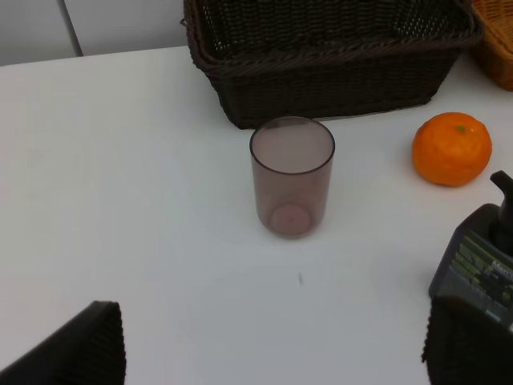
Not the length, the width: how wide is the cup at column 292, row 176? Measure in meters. 0.064 meters.
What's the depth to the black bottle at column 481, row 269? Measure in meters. 0.340 meters.
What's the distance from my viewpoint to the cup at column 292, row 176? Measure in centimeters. 37.7 centimeters.
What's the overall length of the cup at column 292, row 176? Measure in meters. 0.111 meters.
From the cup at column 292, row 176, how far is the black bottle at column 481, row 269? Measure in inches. 5.8 inches.
